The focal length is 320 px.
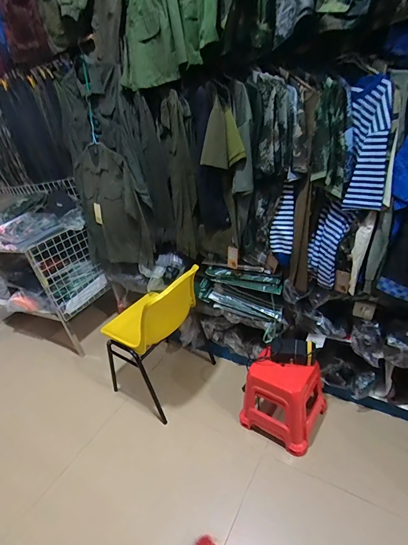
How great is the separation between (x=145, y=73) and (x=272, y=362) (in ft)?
4.69

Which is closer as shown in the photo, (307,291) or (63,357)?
(307,291)

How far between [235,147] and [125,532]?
1611 millimetres

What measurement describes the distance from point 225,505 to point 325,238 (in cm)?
116.6

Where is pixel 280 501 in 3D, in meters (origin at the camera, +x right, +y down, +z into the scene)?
(0.316, 0.938, 1.328)

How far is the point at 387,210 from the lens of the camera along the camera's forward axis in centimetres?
109.8

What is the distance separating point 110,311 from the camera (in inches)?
106.12

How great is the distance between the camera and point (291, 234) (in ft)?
4.44

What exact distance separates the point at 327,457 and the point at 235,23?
1.81m

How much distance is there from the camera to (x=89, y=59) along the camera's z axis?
1.65 metres

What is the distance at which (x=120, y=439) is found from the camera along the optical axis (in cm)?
164.2

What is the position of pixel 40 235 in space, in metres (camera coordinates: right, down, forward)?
(-0.974, -0.217, 1.921)

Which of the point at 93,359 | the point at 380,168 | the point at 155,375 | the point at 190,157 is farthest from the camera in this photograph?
the point at 93,359

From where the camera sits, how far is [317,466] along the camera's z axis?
1.41m

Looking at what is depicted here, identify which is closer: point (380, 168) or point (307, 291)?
point (380, 168)

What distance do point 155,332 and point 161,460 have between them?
1.992 ft

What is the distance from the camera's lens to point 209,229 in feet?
5.17

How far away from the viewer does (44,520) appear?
4.495 feet

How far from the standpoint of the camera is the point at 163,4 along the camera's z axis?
4.196ft

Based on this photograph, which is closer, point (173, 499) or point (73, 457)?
point (173, 499)

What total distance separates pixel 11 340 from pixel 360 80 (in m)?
2.75

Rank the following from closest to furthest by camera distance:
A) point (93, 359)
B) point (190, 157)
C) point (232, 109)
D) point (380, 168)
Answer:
point (380, 168) < point (232, 109) < point (190, 157) < point (93, 359)

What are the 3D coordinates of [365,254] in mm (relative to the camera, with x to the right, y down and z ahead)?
(606, -68, 1212)
